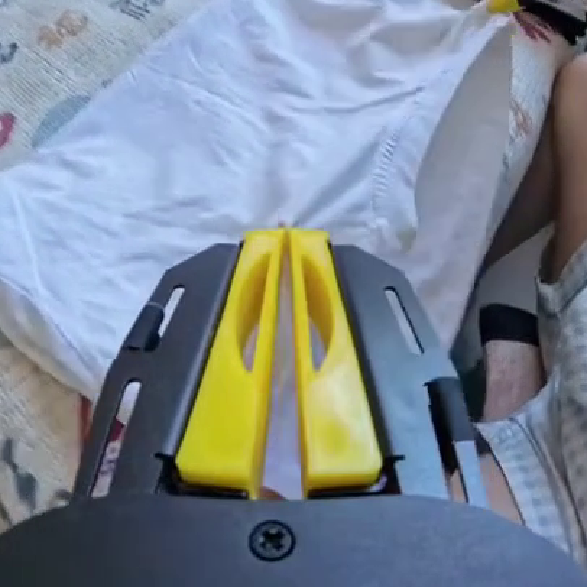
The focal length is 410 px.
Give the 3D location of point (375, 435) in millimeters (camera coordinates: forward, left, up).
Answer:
(72, -15, -26)

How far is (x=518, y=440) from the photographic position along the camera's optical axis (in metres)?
0.360

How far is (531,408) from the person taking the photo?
0.389 meters

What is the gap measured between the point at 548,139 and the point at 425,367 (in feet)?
1.886

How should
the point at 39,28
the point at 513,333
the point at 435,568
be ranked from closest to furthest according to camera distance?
the point at 435,568, the point at 39,28, the point at 513,333

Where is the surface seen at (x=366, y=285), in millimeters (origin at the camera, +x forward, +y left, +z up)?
(99, -18, 2)

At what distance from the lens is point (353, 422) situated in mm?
73

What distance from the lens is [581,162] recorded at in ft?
1.441

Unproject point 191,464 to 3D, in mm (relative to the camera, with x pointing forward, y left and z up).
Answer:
(67, 17, -30)

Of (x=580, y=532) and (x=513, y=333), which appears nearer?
(x=580, y=532)

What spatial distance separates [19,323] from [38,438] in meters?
0.071

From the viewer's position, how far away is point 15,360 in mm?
227

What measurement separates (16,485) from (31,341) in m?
0.093

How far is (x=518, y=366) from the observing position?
479 millimetres

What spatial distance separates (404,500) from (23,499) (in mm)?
254

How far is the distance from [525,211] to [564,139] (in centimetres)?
14.4

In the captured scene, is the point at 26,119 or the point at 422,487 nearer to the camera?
the point at 422,487

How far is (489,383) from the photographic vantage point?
48.0 cm

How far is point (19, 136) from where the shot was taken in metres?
0.300

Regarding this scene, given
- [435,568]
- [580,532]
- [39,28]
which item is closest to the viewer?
[435,568]

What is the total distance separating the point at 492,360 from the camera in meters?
0.492
